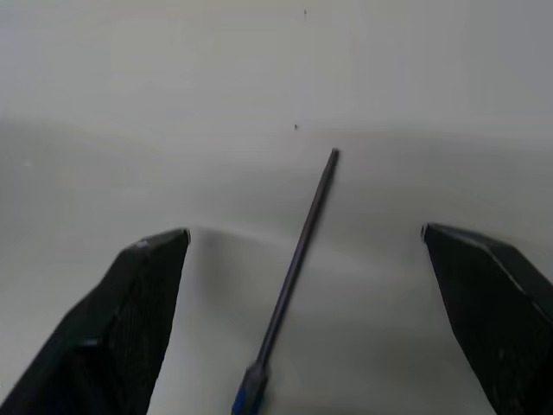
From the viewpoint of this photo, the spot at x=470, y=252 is 8 centimetres away.
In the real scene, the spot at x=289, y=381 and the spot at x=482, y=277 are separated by 6 centimetres, point to point.
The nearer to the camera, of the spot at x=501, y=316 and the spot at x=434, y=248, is the spot at x=501, y=316.
